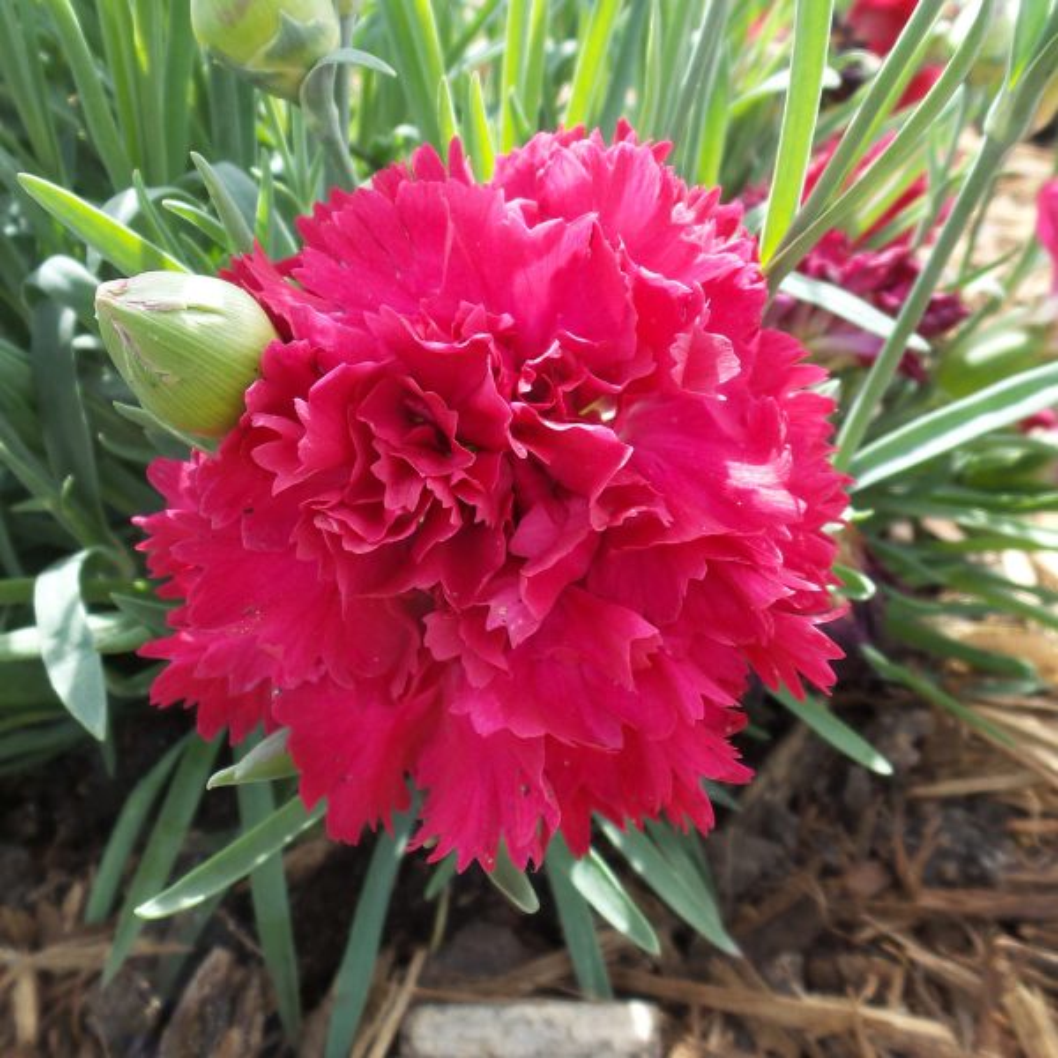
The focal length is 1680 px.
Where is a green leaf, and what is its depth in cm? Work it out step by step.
Position in the image: (272, 905)
Endpoints: (244, 743), (293, 1039)
Size in pixels = √((293 - 244)² + (1039 - 743)²) = 300 px
Actual size ≈ 3.5 cm
Depth = focal length × actual size / size in pixels = 1680 × 3.5 / 300 = 19.6 cm
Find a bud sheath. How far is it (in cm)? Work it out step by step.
Position in the image: (184, 346)
Endpoints: (104, 283), (242, 395)
Size in pixels = √((242 - 104)² + (395 - 283)²) = 178 px
Actual size ≈ 1.5 cm
Depth = focal length × actual size / size in pixels = 1680 × 1.5 / 178 = 14.2 cm
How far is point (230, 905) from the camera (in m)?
0.208
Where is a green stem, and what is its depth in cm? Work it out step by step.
Position in the image: (919, 300)
Endpoints: (838, 466), (997, 141)
Size in pixels = √((997 - 838)² + (466 - 141)²) = 362 px
Actual size ≈ 3.7 cm
Depth = focal length × actual size / size in pixels = 1680 × 3.7 / 362 = 17.2 cm
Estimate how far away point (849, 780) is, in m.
0.229
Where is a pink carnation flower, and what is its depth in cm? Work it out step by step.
Position in the image: (506, 503)
Endpoints: (353, 836), (665, 149)
Size in pixels = √((665 - 353)² + (836 - 149)²) = 755 px
Actual size ≈ 6.5 cm
Depth = focal length × actual size / size in pixels = 1680 × 6.5 / 755 = 14.5 cm
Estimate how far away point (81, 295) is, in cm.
18.0
